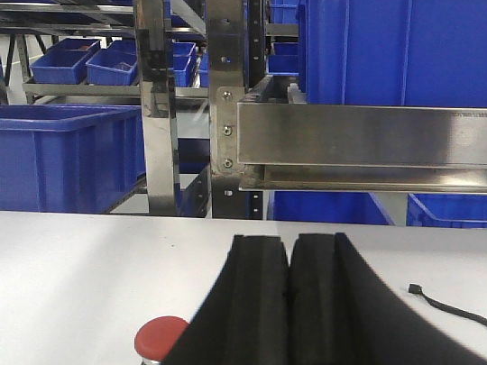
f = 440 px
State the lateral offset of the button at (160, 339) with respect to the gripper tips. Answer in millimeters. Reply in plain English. The left/right gap between the gripper fingers and the button at (160, 339) measures 81 mm to the left.
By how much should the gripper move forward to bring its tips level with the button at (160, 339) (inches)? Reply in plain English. Along the gripper's pointing direction, the button at (160, 339) lies ahead of the fingertips by 5.1 in.
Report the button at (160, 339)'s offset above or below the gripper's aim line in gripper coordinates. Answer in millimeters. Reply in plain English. For the arm to point straight at the button at (160, 339), its up/down shift in gripper coordinates is 153 mm down.
